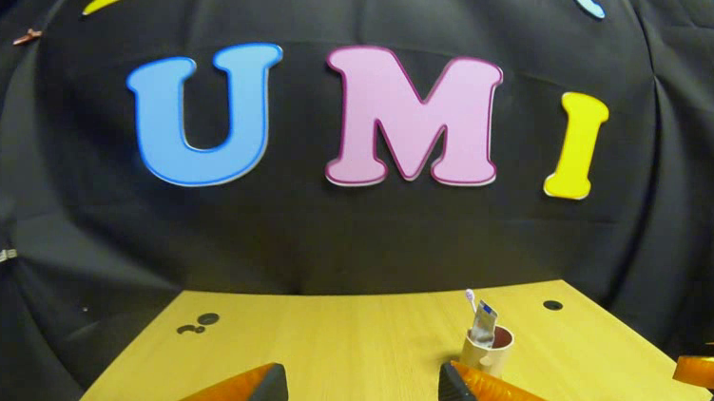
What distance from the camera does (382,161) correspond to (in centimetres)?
58.2

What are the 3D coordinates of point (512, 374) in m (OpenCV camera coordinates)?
(0.267, 0.328, 0.387)

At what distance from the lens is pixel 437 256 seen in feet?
2.160

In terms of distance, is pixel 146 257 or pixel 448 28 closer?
pixel 448 28

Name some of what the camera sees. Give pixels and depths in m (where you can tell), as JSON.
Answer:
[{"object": "toothbrush", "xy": [470, 295]}, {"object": "cup", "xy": [487, 352], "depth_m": 0.356}]

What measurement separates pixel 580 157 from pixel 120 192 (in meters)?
1.086

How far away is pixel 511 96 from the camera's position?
55.4 centimetres

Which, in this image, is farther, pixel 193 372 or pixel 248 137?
pixel 248 137

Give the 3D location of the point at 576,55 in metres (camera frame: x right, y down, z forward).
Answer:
(0.531, -0.436, 0.528)

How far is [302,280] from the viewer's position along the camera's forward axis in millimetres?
666

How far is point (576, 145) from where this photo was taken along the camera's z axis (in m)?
0.586

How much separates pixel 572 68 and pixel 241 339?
100.3cm

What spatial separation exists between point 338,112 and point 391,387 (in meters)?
0.547

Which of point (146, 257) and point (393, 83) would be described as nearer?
point (393, 83)

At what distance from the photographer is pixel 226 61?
0.499 metres

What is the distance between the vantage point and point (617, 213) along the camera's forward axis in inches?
25.48

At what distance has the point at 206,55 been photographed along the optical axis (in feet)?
1.621

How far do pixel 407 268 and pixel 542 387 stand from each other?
16.26 inches
